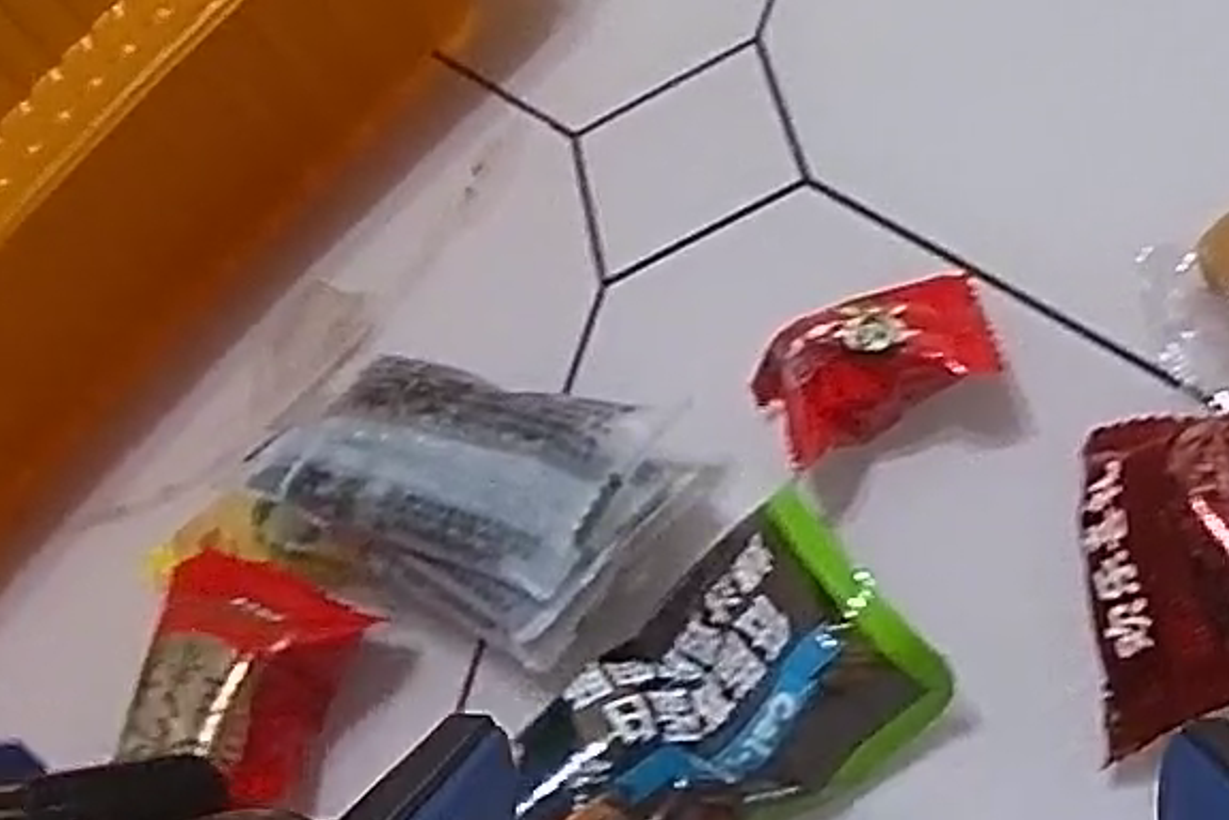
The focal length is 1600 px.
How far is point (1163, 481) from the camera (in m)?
0.223
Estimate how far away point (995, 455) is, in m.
0.257
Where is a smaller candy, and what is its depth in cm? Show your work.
Location: (846, 368)
Edge pixels: (776, 409), (982, 305)
Size in pixels = √((982 - 776)² + (409 - 305)²) = 231 px
Actual size ≈ 3.7 cm
Distance = focal length × actual size / size in pixels = 1600 × 3.7 / 231 = 25.6 cm
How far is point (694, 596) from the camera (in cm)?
24.1
